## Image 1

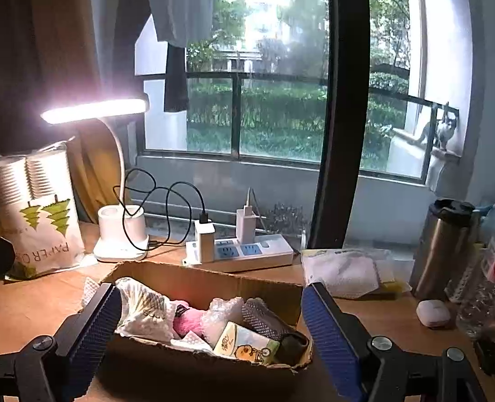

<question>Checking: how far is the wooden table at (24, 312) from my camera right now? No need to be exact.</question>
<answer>12 inches</answer>
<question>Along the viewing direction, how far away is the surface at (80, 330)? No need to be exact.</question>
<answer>3 inches</answer>
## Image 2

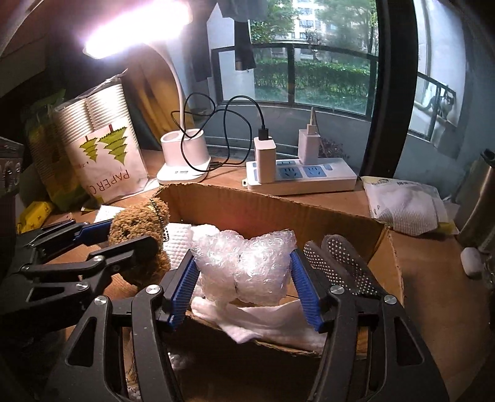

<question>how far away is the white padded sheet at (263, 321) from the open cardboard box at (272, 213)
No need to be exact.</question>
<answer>5 inches</answer>
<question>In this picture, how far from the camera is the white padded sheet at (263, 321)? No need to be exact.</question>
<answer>4 inches</answer>
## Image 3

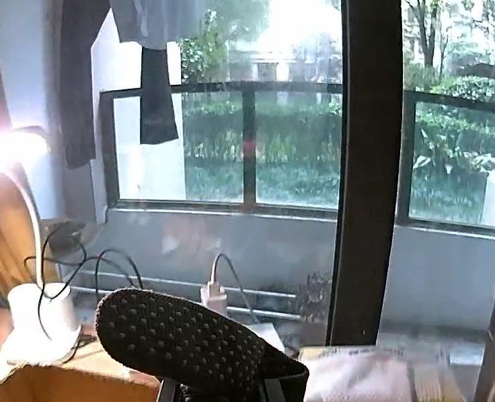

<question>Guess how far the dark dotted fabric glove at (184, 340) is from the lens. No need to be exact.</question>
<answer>4 inches</answer>
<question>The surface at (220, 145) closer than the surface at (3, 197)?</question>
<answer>no</answer>
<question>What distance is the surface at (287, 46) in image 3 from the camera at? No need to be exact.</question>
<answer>22 inches</answer>
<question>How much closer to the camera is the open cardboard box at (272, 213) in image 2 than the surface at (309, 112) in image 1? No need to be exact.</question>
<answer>15 inches</answer>
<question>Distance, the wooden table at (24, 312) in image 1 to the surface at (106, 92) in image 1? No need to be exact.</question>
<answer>16 inches</answer>
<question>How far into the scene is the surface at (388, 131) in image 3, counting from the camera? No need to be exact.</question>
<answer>19 inches</answer>
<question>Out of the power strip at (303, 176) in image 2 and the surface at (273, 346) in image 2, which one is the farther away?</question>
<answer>the power strip at (303, 176) in image 2</answer>
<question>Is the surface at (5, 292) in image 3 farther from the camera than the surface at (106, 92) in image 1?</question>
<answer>yes</answer>
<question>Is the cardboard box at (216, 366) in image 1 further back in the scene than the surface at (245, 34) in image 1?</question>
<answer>no</answer>
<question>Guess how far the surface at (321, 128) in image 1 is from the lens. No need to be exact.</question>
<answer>23 inches</answer>
